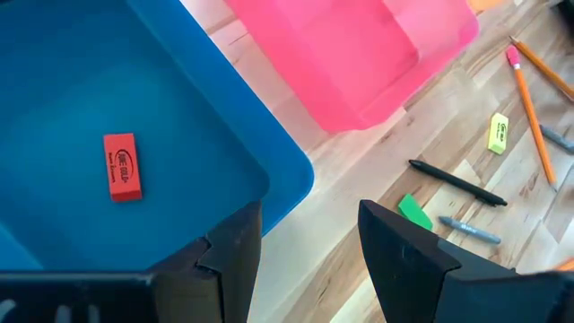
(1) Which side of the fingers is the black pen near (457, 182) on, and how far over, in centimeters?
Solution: Close to 18.0 cm right.
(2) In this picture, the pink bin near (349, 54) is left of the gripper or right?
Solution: Right, no doubt.
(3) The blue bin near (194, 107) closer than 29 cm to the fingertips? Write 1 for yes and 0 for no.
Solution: 1
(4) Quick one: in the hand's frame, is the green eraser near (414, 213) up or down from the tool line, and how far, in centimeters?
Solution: It's 9.6 cm down.
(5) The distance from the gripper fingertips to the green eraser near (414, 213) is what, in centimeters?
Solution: Around 22.9 cm, I'd say.
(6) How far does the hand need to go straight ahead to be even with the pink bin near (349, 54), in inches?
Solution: About 9.3 in along the axis.
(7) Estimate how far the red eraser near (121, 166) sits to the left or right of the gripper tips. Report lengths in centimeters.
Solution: My estimate is 13.5 cm left.
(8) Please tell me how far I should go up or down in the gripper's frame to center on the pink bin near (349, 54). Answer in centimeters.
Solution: The gripper should go 6.0 cm up.
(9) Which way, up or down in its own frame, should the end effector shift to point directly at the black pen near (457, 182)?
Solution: Go down.
